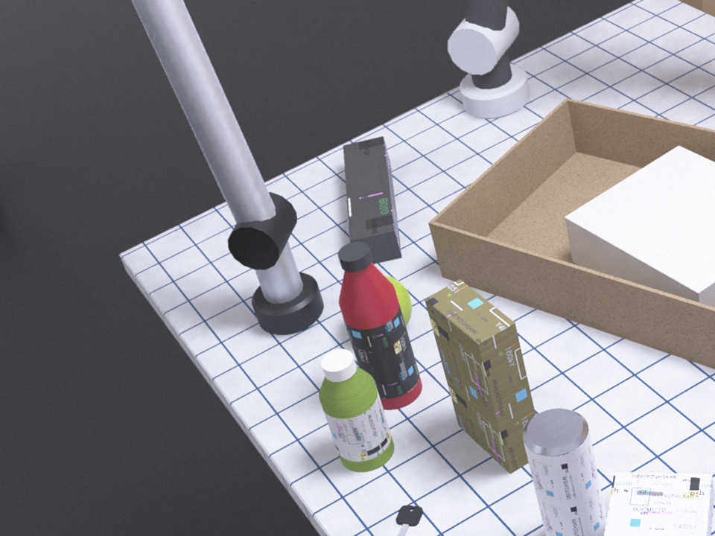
> Need the closer of point (622, 129) and the bottle seen at (377, 328) to the camera. Answer in a sentence.
Depth-wise, of point (622, 129) and the bottle seen at (377, 328), the nearer is the bottle seen at (377, 328).
> Need the closer of point (51, 304) and the box seen at (654, 228) to the camera. Answer in a sentence.
Depth-wise, of point (51, 304) and the box seen at (654, 228), the nearer is the box seen at (654, 228).
> Estimate the camera's range to point (295, 418). Answer in a sentence.
The camera is separated from point (295, 418) by 4.6 ft.
> If I'm looking through this camera, how far away is point (571, 260)? Answer in a sentence.
The distance from the camera to point (571, 260) comes out to 4.9 ft.
> The bottle seen at (377, 328) and point (610, 283): distance? Answer in a sentence.
The segment joining the bottle seen at (377, 328) and point (610, 283) has a length of 0.8 ft.
> Along the viewing direction, how far away is point (404, 401)? Answer in a sentence.
Seen from the camera, point (404, 401) lies at a depth of 4.5 ft.
> Tell me the distance from the viewpoint to point (354, 413). Answer in a sentence.
From the lens, point (354, 413) is about 4.2 ft away.
> In this picture, how far from the camera is point (610, 283)? Answer in a sentence.
From the viewpoint of this photo, point (610, 283) is 4.4 ft away.
